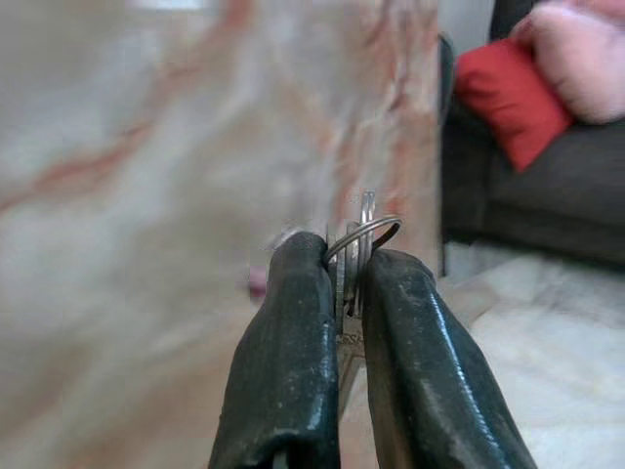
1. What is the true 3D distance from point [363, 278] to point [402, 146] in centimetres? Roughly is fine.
about 38 cm
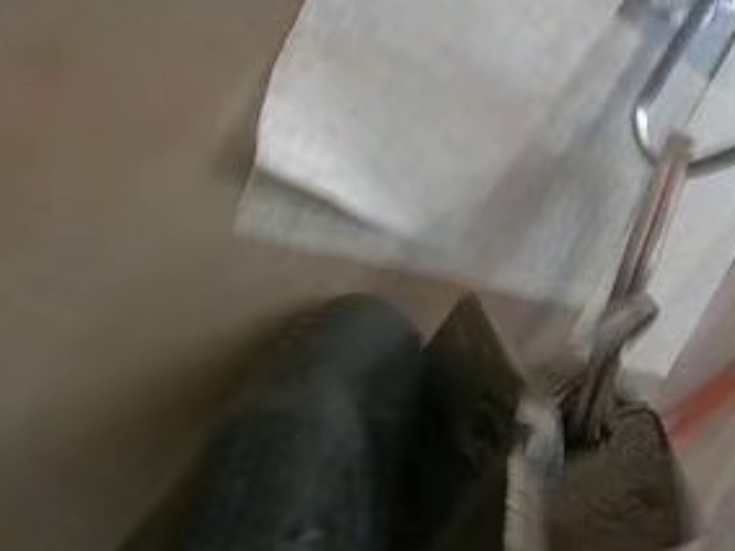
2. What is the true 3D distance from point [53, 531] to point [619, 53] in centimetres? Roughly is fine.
about 7 cm
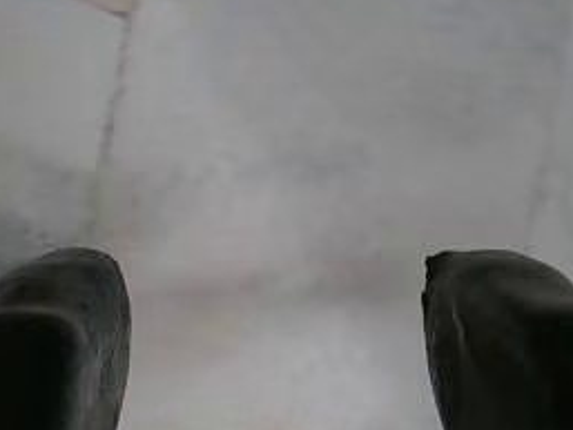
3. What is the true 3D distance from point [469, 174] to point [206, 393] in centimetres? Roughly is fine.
about 25 cm
